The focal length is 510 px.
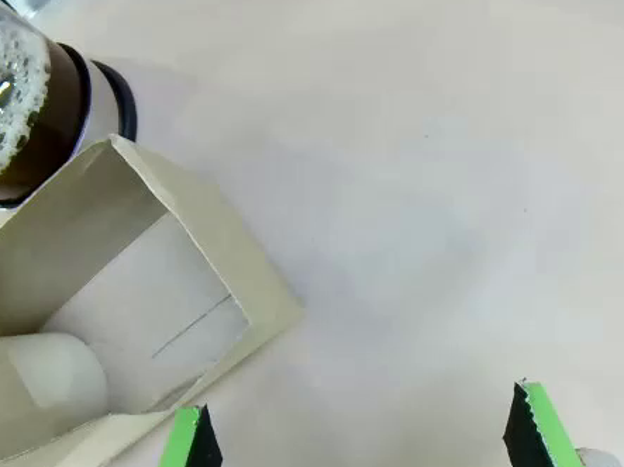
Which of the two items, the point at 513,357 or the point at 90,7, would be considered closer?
the point at 513,357

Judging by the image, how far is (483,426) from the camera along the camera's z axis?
22.1cm

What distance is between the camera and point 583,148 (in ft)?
0.749

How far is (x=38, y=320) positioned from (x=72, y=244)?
73 millimetres

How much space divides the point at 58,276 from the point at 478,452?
0.740 feet

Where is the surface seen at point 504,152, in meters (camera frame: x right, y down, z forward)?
(0.094, -0.041, 0.236)

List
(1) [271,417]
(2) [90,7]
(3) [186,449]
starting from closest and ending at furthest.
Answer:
(3) [186,449]
(1) [271,417]
(2) [90,7]

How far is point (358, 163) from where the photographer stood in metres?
0.250

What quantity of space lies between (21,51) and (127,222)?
0.101 metres

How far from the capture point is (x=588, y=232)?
0.732 feet

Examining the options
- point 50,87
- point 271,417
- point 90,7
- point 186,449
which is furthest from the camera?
point 90,7

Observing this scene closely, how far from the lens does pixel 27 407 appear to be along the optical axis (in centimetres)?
16.2

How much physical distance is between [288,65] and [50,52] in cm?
12.3

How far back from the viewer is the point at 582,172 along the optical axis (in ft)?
0.745

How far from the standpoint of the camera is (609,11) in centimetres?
23.3

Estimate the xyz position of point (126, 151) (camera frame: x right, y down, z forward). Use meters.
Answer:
(-0.065, -0.030, 0.170)

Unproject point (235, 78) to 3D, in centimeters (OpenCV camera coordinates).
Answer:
(-4.2, -8.5, 26.9)

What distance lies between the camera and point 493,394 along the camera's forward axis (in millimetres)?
222

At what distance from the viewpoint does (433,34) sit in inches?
9.86

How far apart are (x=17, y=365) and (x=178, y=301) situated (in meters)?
0.090

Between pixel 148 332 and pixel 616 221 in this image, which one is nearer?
pixel 616 221

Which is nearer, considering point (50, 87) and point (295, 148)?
point (50, 87)

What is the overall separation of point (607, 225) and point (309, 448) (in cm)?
18.4
